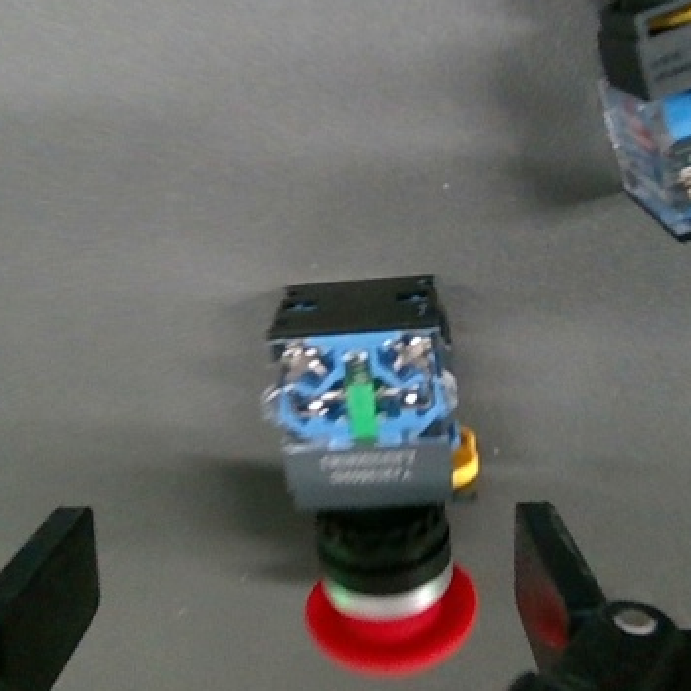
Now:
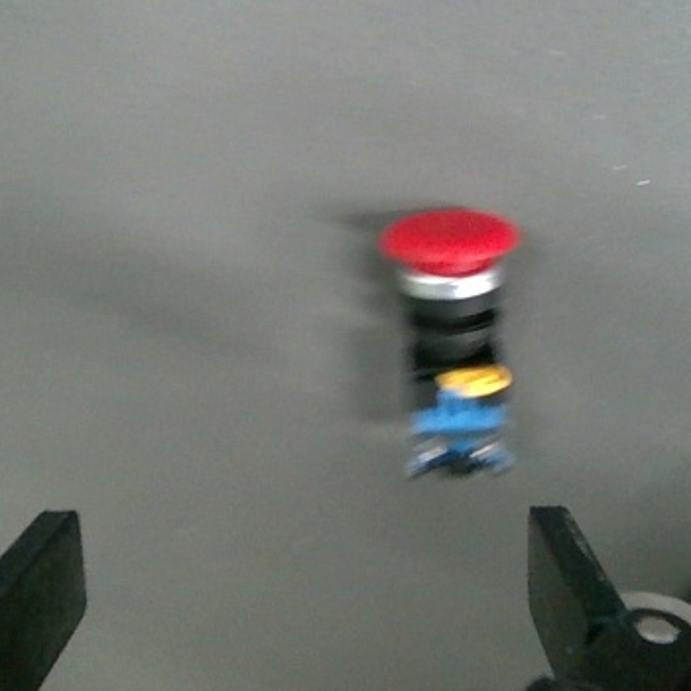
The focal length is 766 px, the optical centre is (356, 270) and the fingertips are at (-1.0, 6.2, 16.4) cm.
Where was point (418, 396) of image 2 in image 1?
[656, 69]
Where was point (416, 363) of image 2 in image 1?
[630, 14]
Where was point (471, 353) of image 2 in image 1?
out of view
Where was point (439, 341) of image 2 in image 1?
out of view
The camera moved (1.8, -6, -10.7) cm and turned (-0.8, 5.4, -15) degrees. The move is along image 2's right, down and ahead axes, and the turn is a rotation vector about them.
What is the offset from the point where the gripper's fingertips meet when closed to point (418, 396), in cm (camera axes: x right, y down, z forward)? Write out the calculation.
In image 1: (656, 69)
Lens distortion: small
Without the rotation = (656, 69) rotated by (0.8, -5.4, 15) degrees = (618, 138)
Parallax in y = 138 - 396 = -258 px
Pixels from centre = 138 - 270 = -132 px
Depth = (focal length × move down - pixels from centre × move ahead) / parallax = (766 × (-6) - (-132) × (-10.7)) / (-258) = (-4596 - 1412.4) / (-258) = -6008.4 / (-258) = 23.3 cm
Right of the camera = (x - centre x) × depth / focal length = (418 - 356) × 23.3 / 766 = 1.9 cm
Down from the camera = (y - centre y) × depth / focal length = (396 - 270) × 23.3 / 766 = 3.8 cm
From the fingertips = (right, down, depth) - fingertips = (1.9, 3.8, 23.3) - (-1.0, 6.2, 16.4) = (2.9, -2.4, 6.9) cm
Would the fingertips close on that exact spot? no
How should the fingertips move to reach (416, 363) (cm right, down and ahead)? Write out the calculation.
In image 1: (630, 14)
Lens distortion: small
Without the rotation = (630, 14) rotated by (0.8, -5.4, 15) degrees = (609, 79)
Parallax in y = 79 - 363 = -284 px
Pixels from centre = 79 - 270 = -191 px
Depth = (focal length × move down - pixels from centre × move ahead) / parallax = (766 × (-6) - (-191) × (-10.7)) / (-284) = (-4596 - 2043.7) / (-284) = -6639.7 / (-284) = 23.4 cm
Right of the camera = (x - centre x) × depth / focal length = (416 - 356) × 23.4 / 766 = 1.8 cm
Down from the camera = (y - centre y) × depth / focal length = (363 - 270) × 23.4 / 766 = 2.8 cm
From the fingertips = (right, down, depth) - fingertips = (1.8, 2.8, 23.4) - (-1.0, 6.2, 16.4) = (2.8, -3.4, 7.0) cm
Would the fingertips close on that exact spot? no
